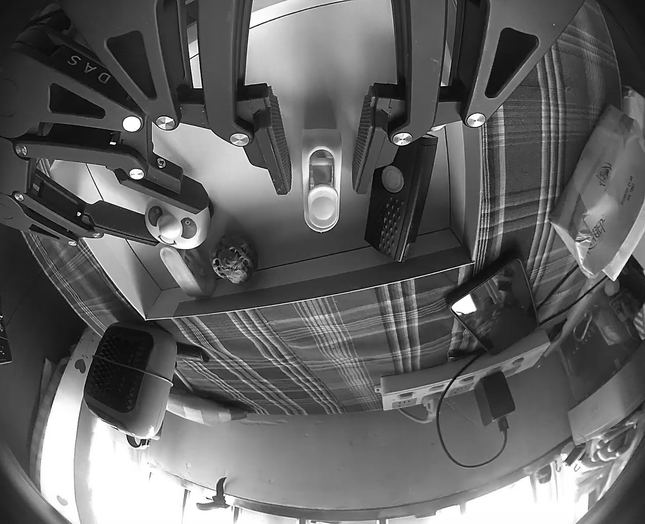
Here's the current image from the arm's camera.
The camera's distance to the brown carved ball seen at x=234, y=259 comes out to 13.4 centimeters.
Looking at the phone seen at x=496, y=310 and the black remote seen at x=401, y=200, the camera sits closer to the black remote.
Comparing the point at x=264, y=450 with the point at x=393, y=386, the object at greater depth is the point at x=264, y=450.
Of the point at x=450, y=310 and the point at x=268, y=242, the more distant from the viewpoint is the point at x=450, y=310.
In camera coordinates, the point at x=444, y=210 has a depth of 13.9 centimeters.
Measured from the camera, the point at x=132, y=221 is 12.4 centimeters away.
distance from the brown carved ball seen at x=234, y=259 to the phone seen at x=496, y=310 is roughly 22.3 centimeters
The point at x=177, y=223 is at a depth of 12.6 centimeters.
